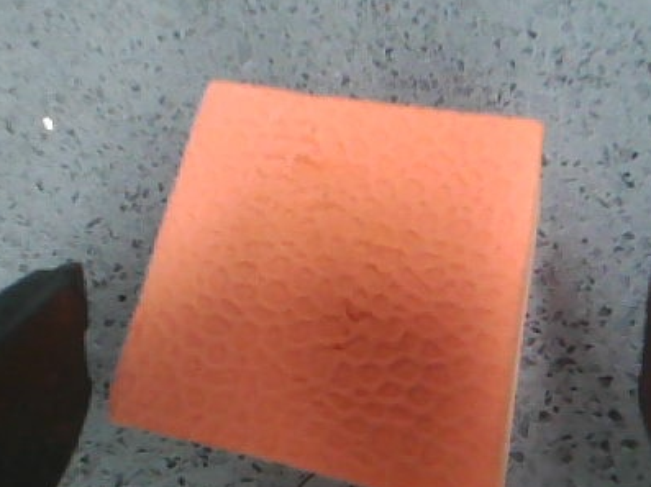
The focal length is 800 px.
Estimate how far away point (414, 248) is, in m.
0.126
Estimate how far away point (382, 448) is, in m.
0.116
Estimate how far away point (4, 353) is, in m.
0.082
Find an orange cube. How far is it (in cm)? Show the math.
Position in the image: (328, 327)
Edge pixels: (148, 273), (522, 320)
Size in the image = sqrt((522 - 148)**2 + (320 - 273)**2) = 377 px
Real size ~ 6.0 cm
Distance from the camera = focal length * real size / size in the image = 800 * 6.0 / 377 = 12.7 cm
